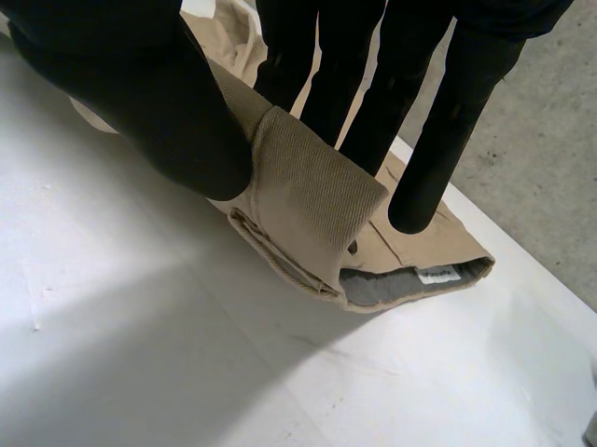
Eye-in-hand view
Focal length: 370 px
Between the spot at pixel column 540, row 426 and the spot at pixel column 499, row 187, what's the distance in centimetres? The distance is about 41.0 centimeters.
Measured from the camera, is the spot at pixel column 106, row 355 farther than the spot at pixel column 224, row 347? No.
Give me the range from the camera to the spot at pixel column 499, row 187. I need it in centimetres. Maybe 59.4 centimeters.
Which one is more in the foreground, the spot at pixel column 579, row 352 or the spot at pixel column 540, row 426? The spot at pixel column 540, row 426, it seems.
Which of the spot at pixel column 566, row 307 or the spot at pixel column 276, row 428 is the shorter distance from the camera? The spot at pixel column 276, row 428 is closest.
